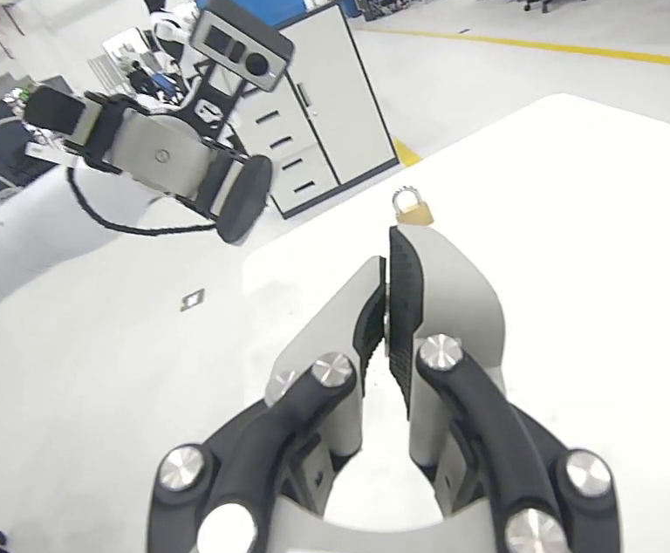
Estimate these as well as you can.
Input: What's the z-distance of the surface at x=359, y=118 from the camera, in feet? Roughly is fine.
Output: Approximately 6ft.
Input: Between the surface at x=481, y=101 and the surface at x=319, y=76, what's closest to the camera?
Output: The surface at x=319, y=76.
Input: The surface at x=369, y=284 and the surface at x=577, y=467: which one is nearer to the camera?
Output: The surface at x=577, y=467 is closer to the camera.
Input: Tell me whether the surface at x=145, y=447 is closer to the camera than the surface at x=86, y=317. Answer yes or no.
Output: Yes.
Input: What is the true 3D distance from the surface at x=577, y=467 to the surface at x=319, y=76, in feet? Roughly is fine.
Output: ~6ft
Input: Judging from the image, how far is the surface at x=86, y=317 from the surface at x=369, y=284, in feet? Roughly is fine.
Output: I get 9ft.
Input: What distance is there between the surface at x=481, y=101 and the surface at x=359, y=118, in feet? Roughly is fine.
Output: It comes to 3ft.
